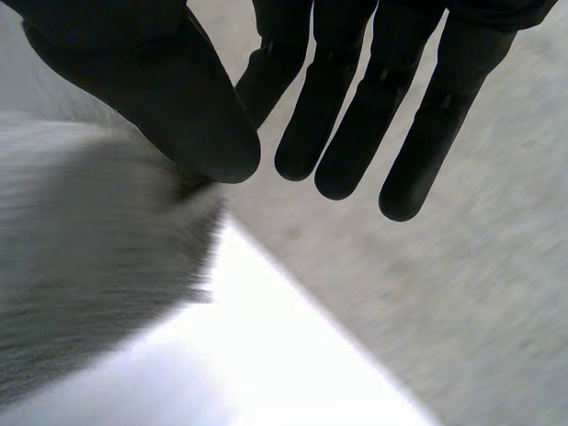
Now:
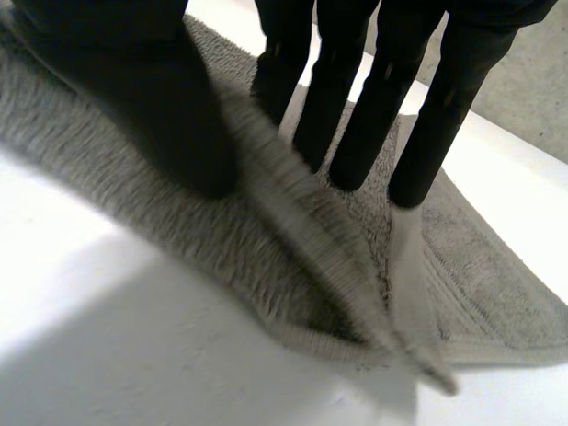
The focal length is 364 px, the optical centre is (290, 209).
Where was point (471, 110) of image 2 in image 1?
[303, 291]
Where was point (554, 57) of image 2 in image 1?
[359, 269]
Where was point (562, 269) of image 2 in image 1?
out of view
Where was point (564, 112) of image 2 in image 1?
[363, 310]
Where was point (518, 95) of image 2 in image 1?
[336, 288]
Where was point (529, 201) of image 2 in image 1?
[290, 401]
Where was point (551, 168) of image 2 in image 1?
[342, 357]
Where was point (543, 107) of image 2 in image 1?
[351, 302]
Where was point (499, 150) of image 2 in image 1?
[300, 340]
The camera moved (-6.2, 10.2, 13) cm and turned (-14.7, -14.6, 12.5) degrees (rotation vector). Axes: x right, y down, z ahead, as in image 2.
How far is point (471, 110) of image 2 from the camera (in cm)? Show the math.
Same point in image 1: (303, 291)
Lens distortion: small
With the camera's turn undone = (303, 291) rotated by (14.7, 14.6, -12.5) degrees = (405, 183)
Parallax in y = 183 − 110 = 73 px
Pixels from centre = 183 − 209 = -26 px
Depth = (focal length × move down − pixels from centre × move ahead) / parallax = (364 × 10.2 − (-26) × 13) / 73 = (3712.8 − (-338)) / 73 = 4050.8 / 73 = 55.5 cm
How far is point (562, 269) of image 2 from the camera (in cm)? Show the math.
Same point in image 1: out of view, so can't triangulate
Depth ≈ 23.7 cm
